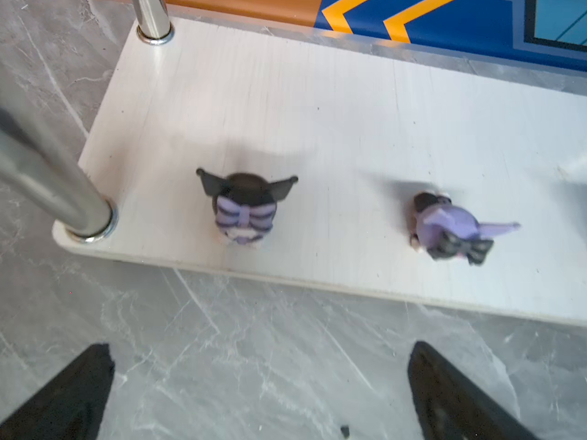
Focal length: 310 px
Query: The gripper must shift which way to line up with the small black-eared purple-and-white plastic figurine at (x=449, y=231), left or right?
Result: Right
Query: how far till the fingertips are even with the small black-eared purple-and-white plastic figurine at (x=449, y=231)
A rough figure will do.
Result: About 0.08 meters
